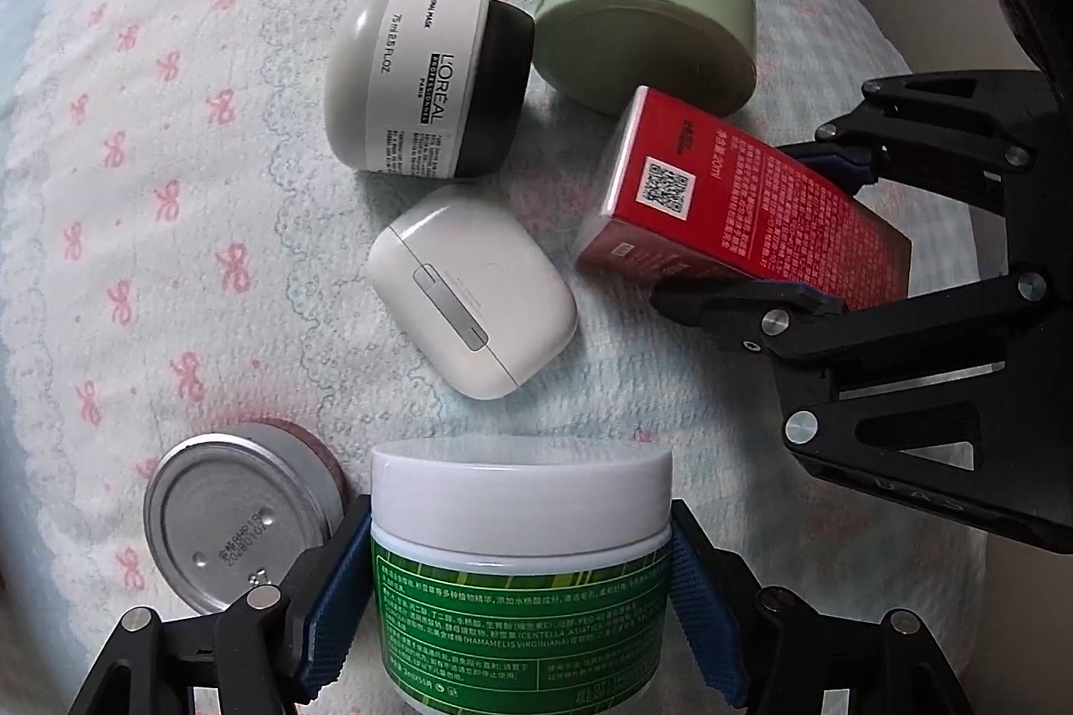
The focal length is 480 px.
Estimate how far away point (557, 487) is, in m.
0.077
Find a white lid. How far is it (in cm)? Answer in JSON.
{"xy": [490, 495], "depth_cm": 7.7}
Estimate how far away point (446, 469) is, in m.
0.079
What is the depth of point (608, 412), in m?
0.134
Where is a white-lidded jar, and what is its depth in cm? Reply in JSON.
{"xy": [520, 557], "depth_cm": 7.6}
